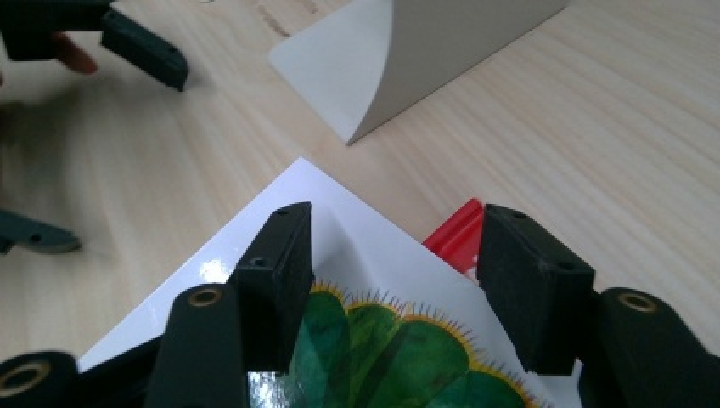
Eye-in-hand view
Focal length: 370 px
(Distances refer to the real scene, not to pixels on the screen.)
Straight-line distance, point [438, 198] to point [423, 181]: 10 millimetres.
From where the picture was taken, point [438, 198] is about 144 millimetres away.
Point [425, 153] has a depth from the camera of 155 millimetres.
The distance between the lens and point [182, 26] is 229 millimetres.
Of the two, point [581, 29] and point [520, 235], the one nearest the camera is point [520, 235].
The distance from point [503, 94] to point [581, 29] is 58 millimetres.
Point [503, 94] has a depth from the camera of 165 millimetres.
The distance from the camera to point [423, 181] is 148 millimetres.
